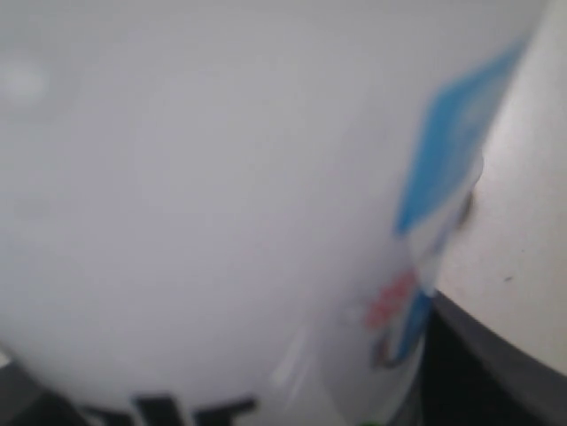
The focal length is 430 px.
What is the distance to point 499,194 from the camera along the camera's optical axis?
0.202m

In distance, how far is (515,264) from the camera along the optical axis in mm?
175

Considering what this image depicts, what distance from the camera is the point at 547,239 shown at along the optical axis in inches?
7.20

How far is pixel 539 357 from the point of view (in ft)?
0.489

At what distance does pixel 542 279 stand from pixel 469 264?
2.6 centimetres

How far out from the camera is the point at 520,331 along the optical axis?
156 millimetres

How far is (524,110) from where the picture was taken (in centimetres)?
24.6

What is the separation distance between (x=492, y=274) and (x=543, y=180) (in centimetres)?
6.5

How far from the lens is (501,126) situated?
23.7 cm

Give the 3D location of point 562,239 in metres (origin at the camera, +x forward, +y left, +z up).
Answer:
(0.182, -0.116, -0.019)

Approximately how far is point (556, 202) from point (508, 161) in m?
0.031

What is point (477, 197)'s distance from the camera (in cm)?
20.1

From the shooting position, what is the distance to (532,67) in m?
0.276

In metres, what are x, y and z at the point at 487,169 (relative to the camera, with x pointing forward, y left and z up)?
(0.214, -0.100, 0.012)

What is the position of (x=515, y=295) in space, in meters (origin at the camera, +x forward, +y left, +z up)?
(0.166, -0.088, -0.039)

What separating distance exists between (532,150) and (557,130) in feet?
0.077
